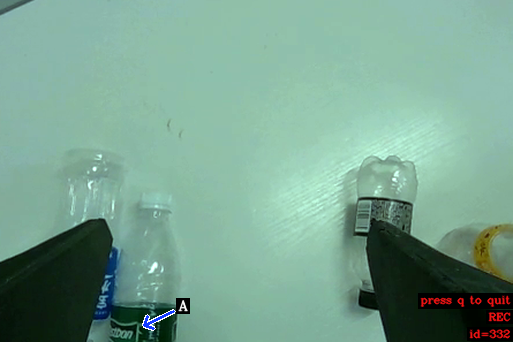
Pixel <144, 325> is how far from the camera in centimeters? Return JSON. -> {"estimate_cm": 41.3}
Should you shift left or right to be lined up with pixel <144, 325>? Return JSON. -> {"estimate": "left"}
